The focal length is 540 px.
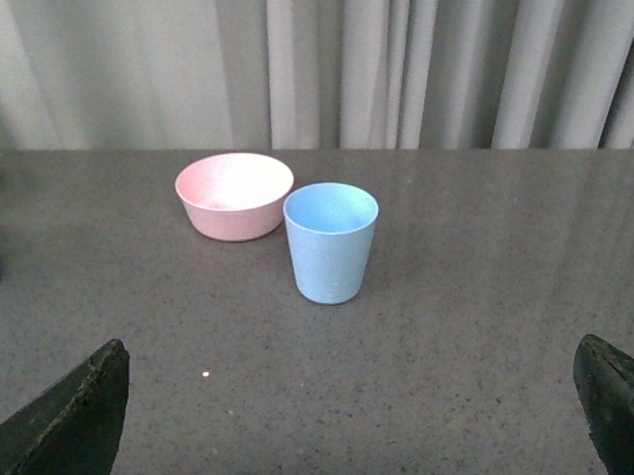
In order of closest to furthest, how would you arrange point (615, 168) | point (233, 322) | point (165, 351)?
point (165, 351) < point (233, 322) < point (615, 168)

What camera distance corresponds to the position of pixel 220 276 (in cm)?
49.4

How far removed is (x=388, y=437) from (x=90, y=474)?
11.79 inches

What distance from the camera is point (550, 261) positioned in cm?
52.0

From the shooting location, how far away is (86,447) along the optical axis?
0.081 m

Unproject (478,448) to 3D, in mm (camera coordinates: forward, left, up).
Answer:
(349, -104, -136)

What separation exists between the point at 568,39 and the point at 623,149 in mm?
181

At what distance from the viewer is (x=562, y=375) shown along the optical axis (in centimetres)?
40.1

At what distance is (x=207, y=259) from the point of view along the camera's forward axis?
0.519m

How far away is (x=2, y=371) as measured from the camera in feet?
1.304

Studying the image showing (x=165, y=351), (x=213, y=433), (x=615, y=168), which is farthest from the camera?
(x=615, y=168)

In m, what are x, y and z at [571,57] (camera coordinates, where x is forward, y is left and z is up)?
(0.672, -0.316, 0.225)

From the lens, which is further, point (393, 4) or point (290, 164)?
point (290, 164)

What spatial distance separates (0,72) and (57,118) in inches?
3.31

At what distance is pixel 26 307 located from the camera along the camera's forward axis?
0.457 m

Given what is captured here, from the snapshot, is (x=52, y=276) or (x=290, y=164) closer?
(x=52, y=276)

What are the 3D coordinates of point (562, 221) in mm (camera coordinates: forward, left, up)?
(581, -263, 17)

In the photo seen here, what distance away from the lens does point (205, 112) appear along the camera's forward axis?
0.698 meters

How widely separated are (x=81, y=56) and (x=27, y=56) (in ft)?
0.203

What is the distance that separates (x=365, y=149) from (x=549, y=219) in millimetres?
252

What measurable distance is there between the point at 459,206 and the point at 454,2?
24.2cm

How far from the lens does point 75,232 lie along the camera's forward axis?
55.6 centimetres

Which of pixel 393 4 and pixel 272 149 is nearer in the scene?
pixel 393 4
